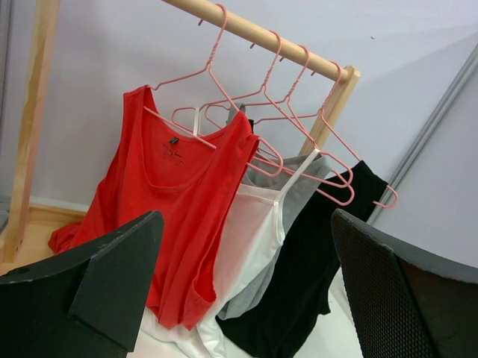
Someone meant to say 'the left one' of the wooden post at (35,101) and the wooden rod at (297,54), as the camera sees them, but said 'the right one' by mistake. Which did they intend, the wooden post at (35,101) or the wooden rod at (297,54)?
The wooden post.
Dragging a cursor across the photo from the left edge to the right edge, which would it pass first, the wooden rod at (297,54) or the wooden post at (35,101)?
The wooden post.
